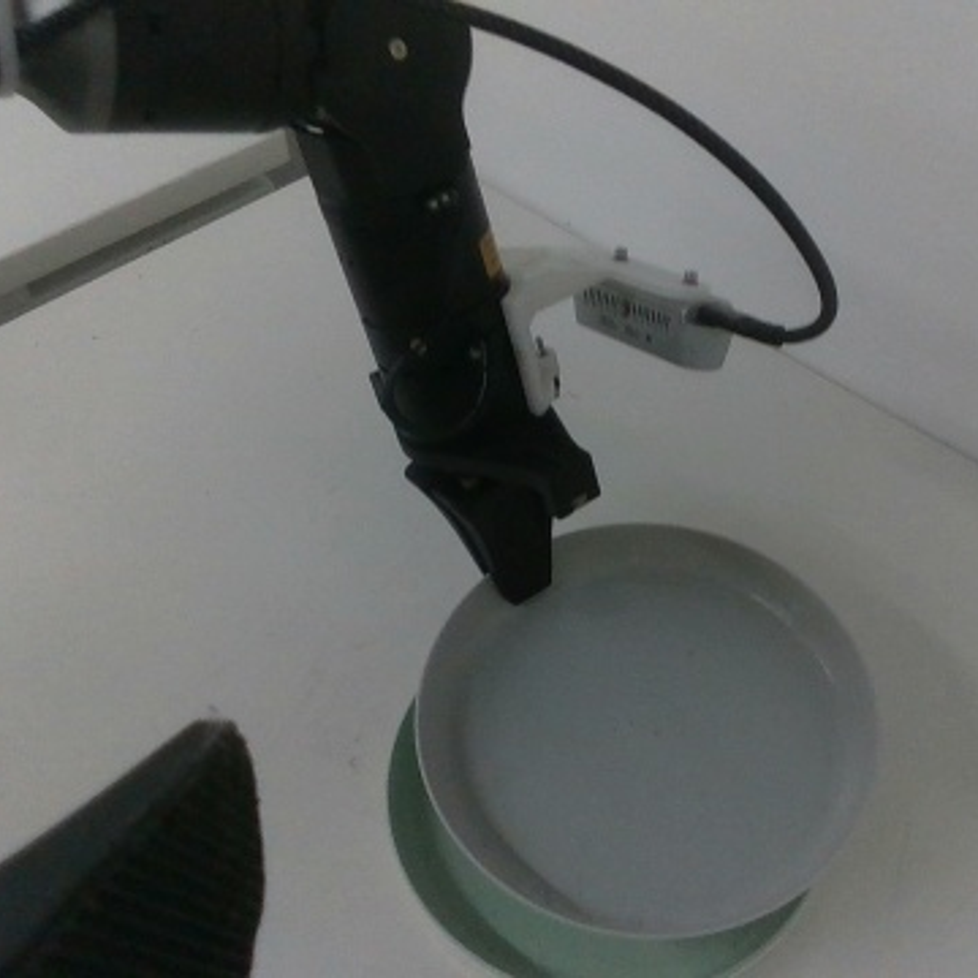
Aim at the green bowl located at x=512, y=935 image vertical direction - down
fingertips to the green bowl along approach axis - 29.2 centimetres
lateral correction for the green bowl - left
